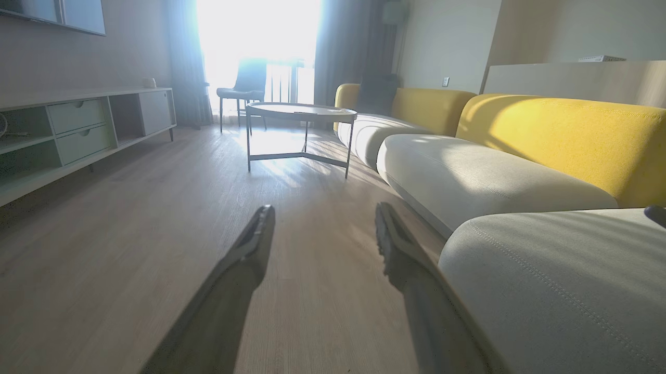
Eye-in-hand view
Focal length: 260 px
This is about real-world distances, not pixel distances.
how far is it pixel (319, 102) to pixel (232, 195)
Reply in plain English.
Around 2888mm.

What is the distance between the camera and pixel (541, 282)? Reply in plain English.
The camera is 461mm from pixel (541, 282).

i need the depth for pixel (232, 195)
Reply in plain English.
Looks like 1498mm.

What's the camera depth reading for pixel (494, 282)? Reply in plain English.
Somewhere near 539mm.

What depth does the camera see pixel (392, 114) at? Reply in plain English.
Approximately 3108mm.

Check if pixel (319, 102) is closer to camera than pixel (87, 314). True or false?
False

